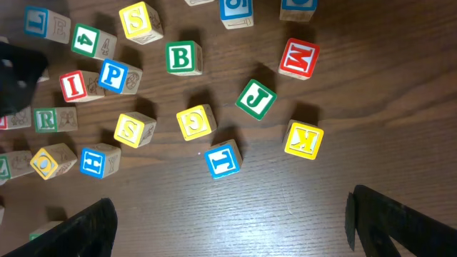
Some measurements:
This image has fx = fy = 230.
What should the robot do to move the wooden cube at x=141, y=25 to where the wooden block at x=303, y=136 is? Give the distances along the camera's left/right, up/down and forward/back.
0.159 m right, then 0.112 m down, then 0.014 m back
With the gripper camera view in mind, would the wooden block at x=303, y=136 be narrower than 0.07 m? (Y/N)
Y
